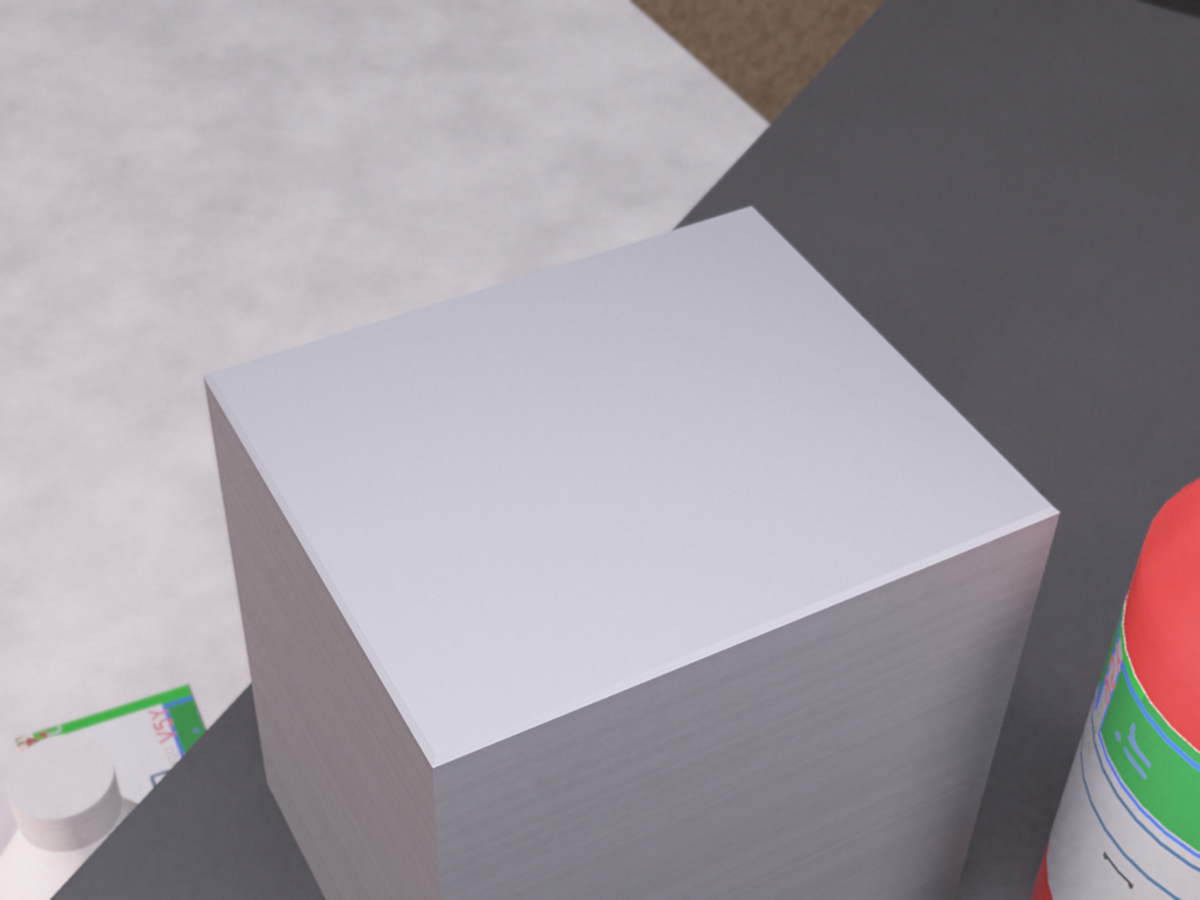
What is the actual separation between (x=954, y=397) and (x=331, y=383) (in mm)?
180

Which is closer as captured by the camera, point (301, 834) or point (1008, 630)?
point (1008, 630)

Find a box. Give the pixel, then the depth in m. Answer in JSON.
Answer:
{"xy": [625, 588], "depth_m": 0.227}

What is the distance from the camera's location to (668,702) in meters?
0.223

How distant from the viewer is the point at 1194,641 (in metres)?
0.235

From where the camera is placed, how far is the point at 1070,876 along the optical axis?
0.279m

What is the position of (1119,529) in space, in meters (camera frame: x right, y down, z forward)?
(0.102, 0.016, 0.368)

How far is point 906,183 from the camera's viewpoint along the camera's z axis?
0.452m

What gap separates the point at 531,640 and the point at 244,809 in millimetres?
113

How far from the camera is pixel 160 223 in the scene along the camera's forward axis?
1.247 meters

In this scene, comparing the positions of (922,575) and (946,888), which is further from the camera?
(946,888)

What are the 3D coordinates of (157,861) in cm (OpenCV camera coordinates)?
(-7.2, 6.7, 30.6)

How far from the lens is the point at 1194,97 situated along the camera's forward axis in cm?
48.4

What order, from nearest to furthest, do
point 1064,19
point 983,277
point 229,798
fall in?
point 229,798 → point 983,277 → point 1064,19

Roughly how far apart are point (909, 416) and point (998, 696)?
43mm

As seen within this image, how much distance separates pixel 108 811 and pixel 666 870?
1.080ft

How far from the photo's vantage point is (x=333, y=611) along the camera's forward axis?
0.748 ft

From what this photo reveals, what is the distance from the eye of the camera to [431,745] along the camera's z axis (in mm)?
209
